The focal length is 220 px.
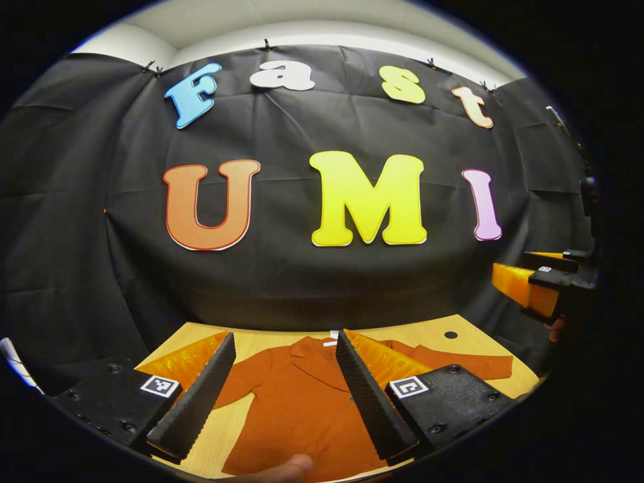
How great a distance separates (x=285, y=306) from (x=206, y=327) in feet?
1.072

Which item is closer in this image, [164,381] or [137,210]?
[164,381]

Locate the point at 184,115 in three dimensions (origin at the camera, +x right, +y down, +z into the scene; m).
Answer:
(-0.475, -0.542, 0.532)

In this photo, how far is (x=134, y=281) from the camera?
0.543m

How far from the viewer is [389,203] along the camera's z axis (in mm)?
595

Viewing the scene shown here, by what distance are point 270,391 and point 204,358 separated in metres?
0.423

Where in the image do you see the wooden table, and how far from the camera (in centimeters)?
(431, 331), 64.1 centimeters

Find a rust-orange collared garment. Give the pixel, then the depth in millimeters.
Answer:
[300,402], 335 millimeters

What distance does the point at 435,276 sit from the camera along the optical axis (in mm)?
649

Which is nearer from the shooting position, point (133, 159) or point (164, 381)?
point (164, 381)

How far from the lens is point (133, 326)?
1.732 ft

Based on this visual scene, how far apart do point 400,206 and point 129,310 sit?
104.5cm

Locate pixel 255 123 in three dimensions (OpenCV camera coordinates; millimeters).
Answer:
(-199, -439, 570)

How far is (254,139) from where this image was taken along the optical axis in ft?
1.889

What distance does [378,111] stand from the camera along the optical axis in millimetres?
584

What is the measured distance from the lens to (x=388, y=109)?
58.7cm

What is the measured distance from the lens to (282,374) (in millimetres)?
439

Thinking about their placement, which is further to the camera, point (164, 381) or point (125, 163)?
point (125, 163)

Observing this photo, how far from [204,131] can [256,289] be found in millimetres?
624
